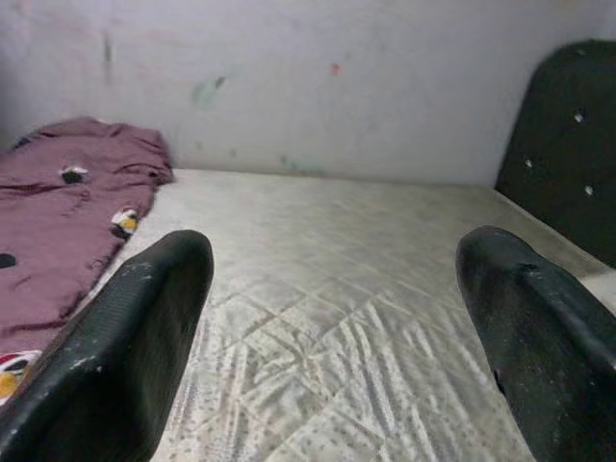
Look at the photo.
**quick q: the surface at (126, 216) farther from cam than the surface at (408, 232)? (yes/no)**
no

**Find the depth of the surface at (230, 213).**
1.096 m

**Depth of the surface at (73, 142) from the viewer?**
1.173 m

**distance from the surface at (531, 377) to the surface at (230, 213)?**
1.061 m

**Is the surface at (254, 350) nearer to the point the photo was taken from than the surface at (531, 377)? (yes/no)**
no

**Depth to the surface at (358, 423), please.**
0.548 m

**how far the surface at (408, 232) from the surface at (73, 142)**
1.027 m

